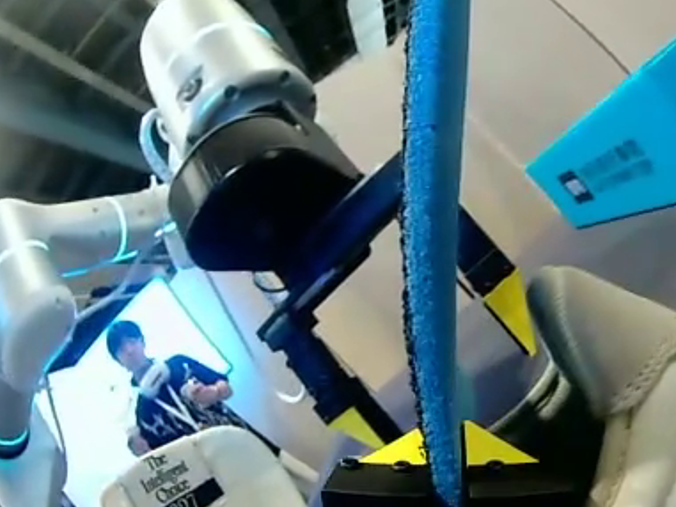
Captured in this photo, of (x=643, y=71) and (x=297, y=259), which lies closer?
(x=297, y=259)

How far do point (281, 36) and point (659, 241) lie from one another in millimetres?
5493

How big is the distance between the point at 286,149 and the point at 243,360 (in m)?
1.939

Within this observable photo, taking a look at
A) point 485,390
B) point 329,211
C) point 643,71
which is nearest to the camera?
point 329,211

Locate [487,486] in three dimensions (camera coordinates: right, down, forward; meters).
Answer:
(0.030, 0.052, 0.066)

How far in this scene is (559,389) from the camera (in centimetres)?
9.6

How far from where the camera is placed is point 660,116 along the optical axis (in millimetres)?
229

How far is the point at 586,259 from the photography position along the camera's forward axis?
15.59 inches

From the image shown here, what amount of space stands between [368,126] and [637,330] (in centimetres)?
173.5

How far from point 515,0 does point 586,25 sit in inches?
15.37

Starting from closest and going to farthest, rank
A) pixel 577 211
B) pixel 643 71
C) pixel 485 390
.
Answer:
pixel 643 71 → pixel 485 390 → pixel 577 211

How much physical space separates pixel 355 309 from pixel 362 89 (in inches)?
42.38

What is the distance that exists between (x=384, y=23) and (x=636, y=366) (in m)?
6.782

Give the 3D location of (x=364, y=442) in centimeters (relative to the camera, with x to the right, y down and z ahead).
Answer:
(0.9, 9.6, 17.4)

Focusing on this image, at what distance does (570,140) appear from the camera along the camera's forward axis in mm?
392

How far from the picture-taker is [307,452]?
181.9 cm

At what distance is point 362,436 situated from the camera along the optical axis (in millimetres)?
175

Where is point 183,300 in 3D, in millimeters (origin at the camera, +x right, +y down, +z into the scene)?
(-892, 236, 1988)

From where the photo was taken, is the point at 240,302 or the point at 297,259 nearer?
the point at 297,259

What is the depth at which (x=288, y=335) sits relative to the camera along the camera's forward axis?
0.202 m

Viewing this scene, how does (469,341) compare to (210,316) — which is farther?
(210,316)

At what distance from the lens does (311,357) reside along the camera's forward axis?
196 mm

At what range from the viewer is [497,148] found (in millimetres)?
1685
